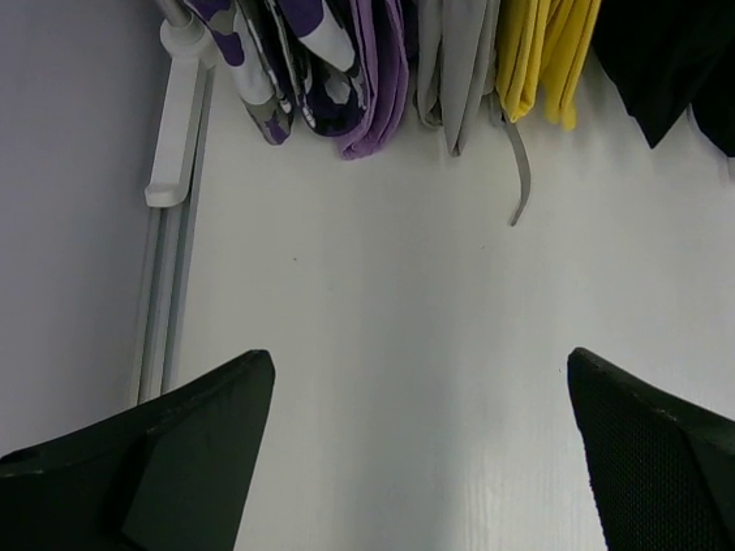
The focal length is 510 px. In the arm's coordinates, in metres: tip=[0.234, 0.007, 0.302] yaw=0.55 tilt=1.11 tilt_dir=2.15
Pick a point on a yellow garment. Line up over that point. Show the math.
Yellow garment: at (549, 18)
Going straight down, the gripper lands at: (437, 402)
Error right in the image ≈ 0.082 m
Error up in the image ≈ 0.248 m
Image right, in the arm's axes = (cos(yaw), sin(yaw)) = (cos(0.55), sin(0.55)) = (0.853, 0.523)
Image up, in the arm's axes = (-sin(yaw), cos(yaw)) = (-0.523, 0.853)
Move = error right · image right + error up · image up = 0.082 · (0.853, 0.523) + 0.248 · (-0.523, 0.853) = (-0.060, 0.254) m
Goal = tip + move = (0.234, 0.007) + (-0.060, 0.254) = (0.174, 0.261) m
Length of the move = √((-0.060)² + 0.254²) = 0.261 m
Lined up before moving (within 0.02 m)? 0.261 ≥ 0.02, so no
